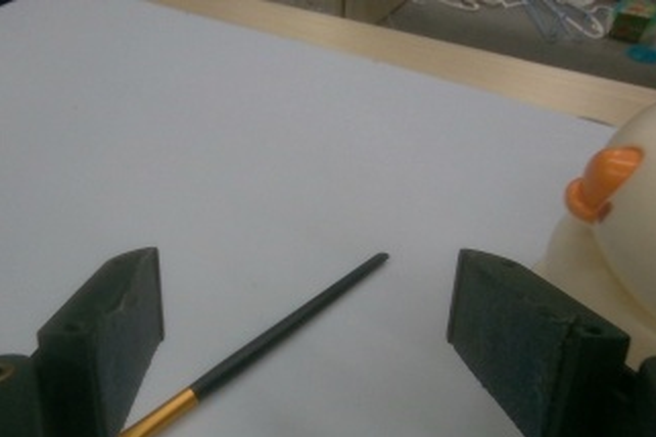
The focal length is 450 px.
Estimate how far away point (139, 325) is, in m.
0.085
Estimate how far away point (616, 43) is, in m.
1.649
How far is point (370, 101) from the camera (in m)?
0.303
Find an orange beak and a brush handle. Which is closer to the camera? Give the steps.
Orange beak: pixel (601, 182), depth ≈ 11.8 cm
Brush handle: pixel (280, 327), depth ≈ 19.1 cm
Depths: 11.8 < 19.1
Closer: orange beak
